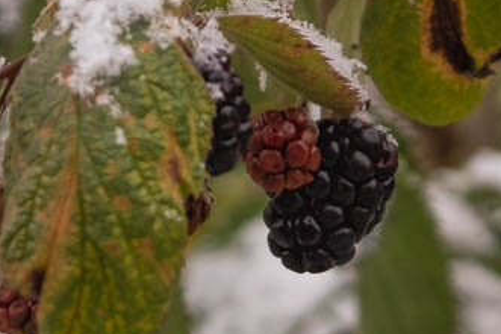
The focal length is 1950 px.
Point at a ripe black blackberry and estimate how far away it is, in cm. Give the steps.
Location: (335, 197)
Edge pixels: (289, 268), (380, 127)
Size in the image = √((380 − 289)² + (268 − 127)²) = 168 px
Physical size ≈ 2.1 cm
Depth = focal length × physical size / size in the image = 1950 × 2.1 / 168 = 24.4 cm
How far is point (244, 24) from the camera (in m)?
0.224
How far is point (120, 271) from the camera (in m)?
0.211
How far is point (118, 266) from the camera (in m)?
0.211
